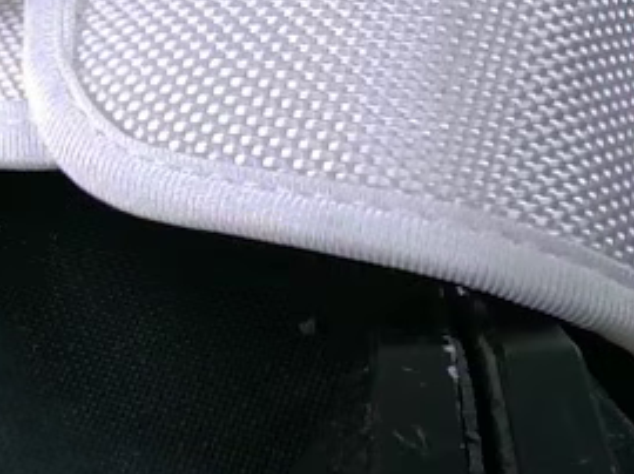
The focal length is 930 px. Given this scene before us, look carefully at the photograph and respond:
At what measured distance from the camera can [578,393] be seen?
2.78 inches

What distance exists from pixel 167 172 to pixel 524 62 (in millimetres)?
36

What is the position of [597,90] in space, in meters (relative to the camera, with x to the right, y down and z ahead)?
(0.028, -0.015, 0.092)

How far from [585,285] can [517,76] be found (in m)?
0.022

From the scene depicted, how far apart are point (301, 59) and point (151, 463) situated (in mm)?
47

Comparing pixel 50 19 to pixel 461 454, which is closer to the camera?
pixel 461 454

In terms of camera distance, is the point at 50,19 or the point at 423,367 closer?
the point at 423,367

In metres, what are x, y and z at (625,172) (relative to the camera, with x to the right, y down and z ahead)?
(0.030, -0.006, 0.090)

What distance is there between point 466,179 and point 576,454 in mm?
28

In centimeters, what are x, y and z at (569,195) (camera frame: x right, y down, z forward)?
(2.4, -0.4, 8.5)

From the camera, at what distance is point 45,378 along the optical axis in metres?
0.110

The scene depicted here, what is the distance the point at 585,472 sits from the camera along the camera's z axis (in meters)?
0.063

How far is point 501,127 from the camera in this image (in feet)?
0.284

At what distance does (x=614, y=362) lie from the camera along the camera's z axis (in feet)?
0.299

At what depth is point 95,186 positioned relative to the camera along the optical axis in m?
0.092

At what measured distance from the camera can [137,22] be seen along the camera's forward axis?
0.316 ft

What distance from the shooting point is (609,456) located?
0.213 feet

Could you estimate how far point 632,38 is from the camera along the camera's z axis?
0.319 ft
